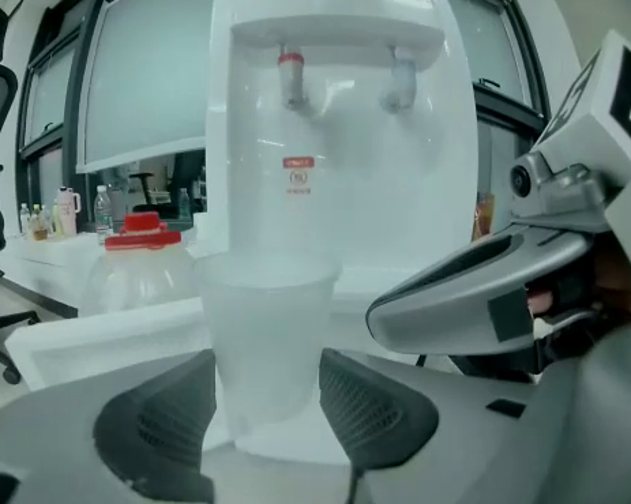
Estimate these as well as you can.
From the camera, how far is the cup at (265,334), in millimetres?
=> 84
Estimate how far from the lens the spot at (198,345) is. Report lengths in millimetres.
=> 255
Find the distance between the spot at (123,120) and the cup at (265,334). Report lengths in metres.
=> 1.270
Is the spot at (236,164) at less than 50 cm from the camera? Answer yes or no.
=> Yes.
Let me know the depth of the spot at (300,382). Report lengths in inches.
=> 3.9
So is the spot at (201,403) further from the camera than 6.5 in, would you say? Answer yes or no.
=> No.
